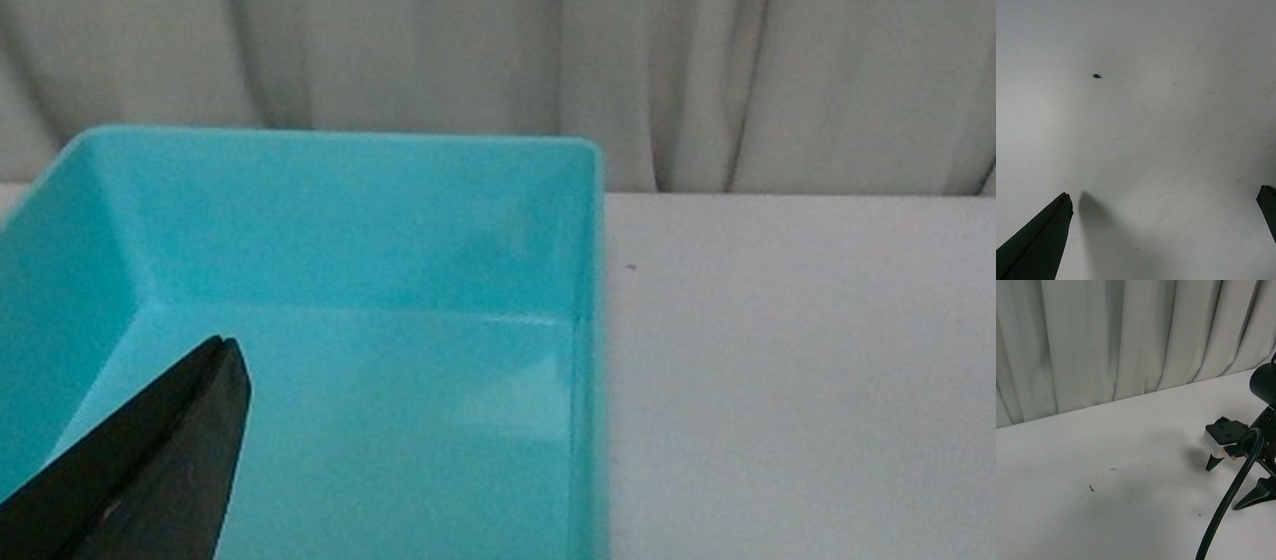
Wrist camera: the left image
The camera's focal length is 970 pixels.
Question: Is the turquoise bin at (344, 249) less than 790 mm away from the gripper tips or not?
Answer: yes

